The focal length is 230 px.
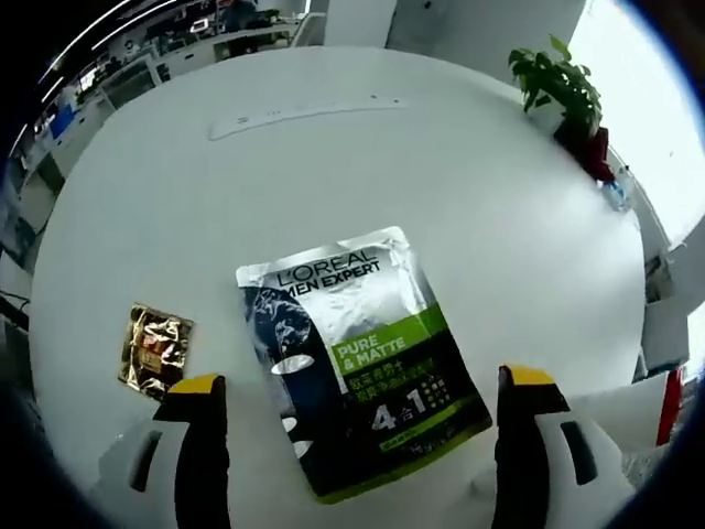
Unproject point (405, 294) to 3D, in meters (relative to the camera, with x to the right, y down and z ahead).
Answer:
(0.031, 0.019, 0.147)

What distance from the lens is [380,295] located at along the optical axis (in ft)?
0.472

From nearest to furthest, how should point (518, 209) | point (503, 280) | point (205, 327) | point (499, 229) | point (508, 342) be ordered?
1. point (205, 327)
2. point (508, 342)
3. point (503, 280)
4. point (499, 229)
5. point (518, 209)

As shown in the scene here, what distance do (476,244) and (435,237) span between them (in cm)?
4.0

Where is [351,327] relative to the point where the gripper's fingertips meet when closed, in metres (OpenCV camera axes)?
(-0.001, -0.014, 0.007)

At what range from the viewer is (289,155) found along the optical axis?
200mm

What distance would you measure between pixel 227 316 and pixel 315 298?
0.058m

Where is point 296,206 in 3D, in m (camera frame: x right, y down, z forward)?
(-0.046, -0.044, 0.171)

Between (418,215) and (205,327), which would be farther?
(418,215)

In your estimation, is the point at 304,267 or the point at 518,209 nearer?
the point at 304,267

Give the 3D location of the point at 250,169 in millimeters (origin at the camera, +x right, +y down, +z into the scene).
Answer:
(-98, -88, 186)

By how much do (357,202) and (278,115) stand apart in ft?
0.593

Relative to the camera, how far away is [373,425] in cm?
10.6

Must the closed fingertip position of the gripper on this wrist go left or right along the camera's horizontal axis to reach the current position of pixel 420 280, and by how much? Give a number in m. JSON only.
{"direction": "right", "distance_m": 0.045}

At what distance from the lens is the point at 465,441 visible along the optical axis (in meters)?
0.104

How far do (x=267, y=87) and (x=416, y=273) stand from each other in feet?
1.264

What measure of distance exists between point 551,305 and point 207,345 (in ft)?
0.918

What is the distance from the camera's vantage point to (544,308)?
159mm

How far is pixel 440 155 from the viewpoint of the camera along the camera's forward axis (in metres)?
0.234

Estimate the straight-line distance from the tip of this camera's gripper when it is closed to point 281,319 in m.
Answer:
0.046

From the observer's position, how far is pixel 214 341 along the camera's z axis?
118 mm

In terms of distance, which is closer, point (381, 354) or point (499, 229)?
point (381, 354)

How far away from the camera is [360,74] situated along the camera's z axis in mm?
360

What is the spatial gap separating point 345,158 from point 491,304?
18.2 cm

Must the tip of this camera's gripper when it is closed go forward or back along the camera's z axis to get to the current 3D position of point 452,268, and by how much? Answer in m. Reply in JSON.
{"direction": "forward", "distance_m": 0.040}

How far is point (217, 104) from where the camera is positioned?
0.839 ft

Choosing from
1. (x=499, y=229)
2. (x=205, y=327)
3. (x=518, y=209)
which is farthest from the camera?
(x=518, y=209)
